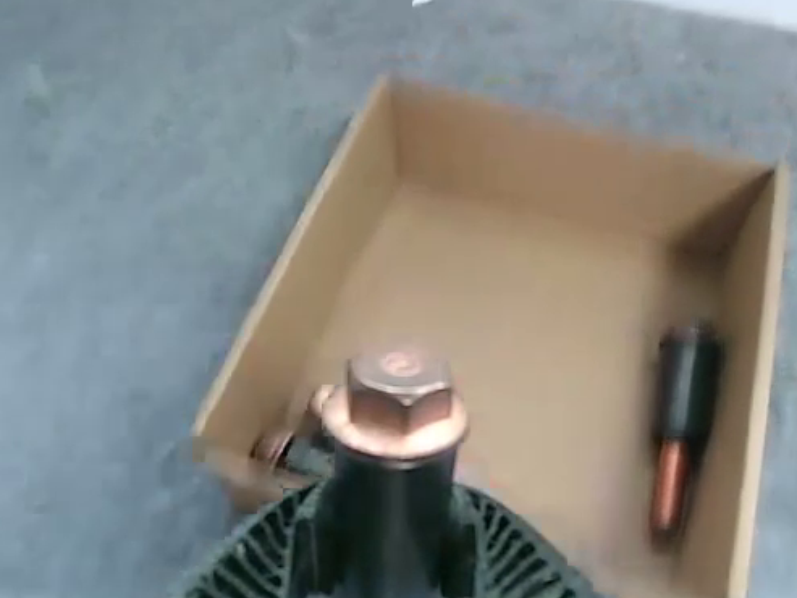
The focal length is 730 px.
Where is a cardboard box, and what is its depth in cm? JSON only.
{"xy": [521, 244], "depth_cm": 29.7}
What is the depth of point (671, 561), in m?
0.233
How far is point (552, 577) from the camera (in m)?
0.099
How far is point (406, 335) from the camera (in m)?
0.276
